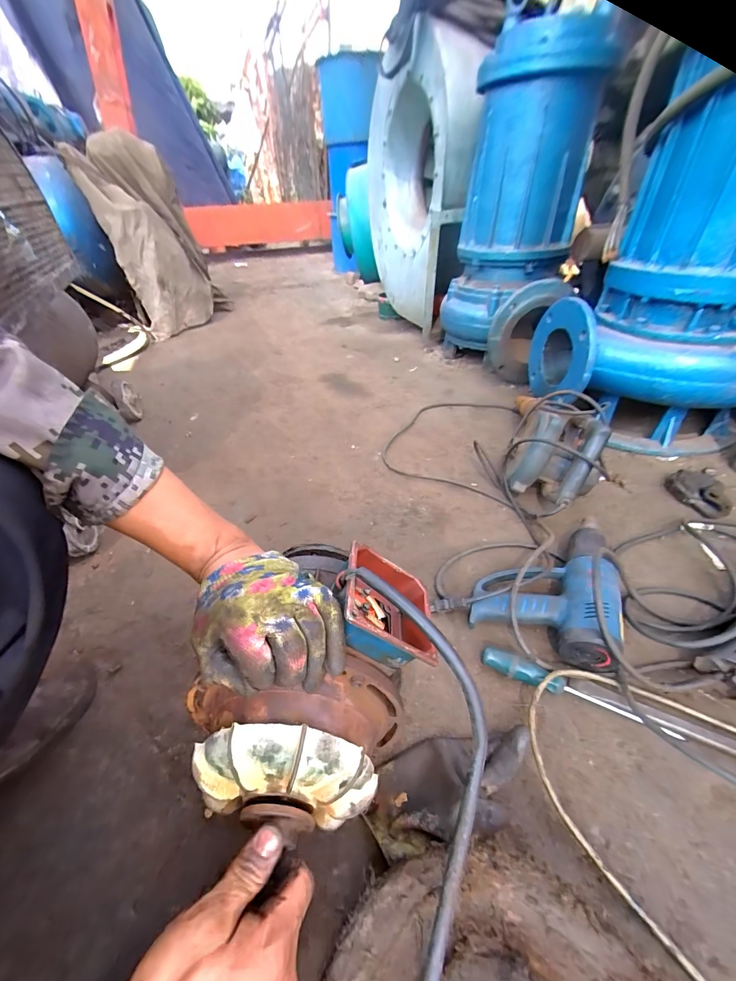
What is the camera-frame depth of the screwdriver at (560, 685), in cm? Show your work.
Edge pixels: (480, 654), (682, 730)
True size across the view ≈ 26.0 cm
Apparent size = √((682 - 480)² + (730 - 654)²) = 216 px
Focal length ≈ 360 px
Distance = focal length · true size / apparent size = 360 · 26.0 / 216 = 43.3 cm
